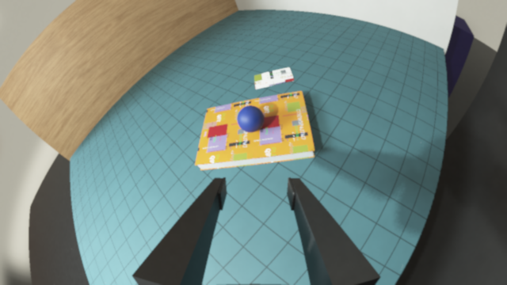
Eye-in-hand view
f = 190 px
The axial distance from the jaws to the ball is 0.134 m.
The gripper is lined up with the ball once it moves 0.009 m to the left and 0.034 m up.
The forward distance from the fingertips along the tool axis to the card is 0.290 m.
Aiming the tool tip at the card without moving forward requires 0.037 m to the right and 0.103 m up.
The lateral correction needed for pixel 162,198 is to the left.
